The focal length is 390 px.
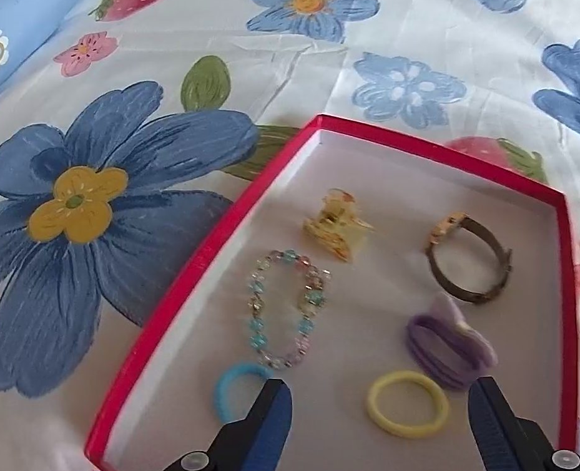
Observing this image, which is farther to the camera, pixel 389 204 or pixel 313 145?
pixel 313 145

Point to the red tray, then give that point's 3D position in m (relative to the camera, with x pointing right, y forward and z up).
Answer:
(564, 297), at (0.169, 0.197, -0.035)

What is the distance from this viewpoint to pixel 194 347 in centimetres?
20.2

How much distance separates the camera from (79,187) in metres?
0.27

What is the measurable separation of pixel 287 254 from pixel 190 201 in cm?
8.0

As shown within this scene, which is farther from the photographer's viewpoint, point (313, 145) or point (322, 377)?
point (313, 145)

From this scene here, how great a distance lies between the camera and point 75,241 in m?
0.24

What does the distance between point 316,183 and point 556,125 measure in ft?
0.95

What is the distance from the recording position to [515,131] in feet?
1.09

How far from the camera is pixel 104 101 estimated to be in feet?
1.10

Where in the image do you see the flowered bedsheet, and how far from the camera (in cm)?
(436, 17), 39.2 cm

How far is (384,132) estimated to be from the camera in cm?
30.1

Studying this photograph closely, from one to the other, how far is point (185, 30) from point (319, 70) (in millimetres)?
173

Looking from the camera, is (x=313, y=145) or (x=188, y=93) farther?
(x=188, y=93)

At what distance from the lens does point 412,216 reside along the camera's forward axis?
26.6 centimetres

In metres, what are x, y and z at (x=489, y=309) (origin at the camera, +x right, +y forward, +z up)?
(0.122, 0.214, -0.044)

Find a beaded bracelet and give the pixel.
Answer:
(285, 307)

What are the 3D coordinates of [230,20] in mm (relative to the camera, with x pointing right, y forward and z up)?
(-81, 399, 248)

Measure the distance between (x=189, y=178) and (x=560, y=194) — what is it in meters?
0.28

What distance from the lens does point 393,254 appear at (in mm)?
245
